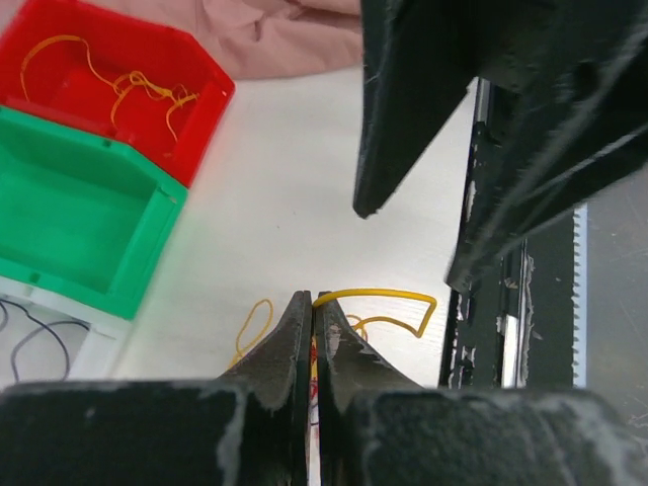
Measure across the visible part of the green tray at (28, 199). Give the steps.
Physical span ~ 12.0 cm
Edge pixels: (8, 276), (58, 125)
Apparent span = sqrt((58 - 8)**2 + (276 - 125)**2) = 159 px
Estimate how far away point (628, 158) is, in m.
0.14
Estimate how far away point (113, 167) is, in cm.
35.5
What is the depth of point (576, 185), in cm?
14.7
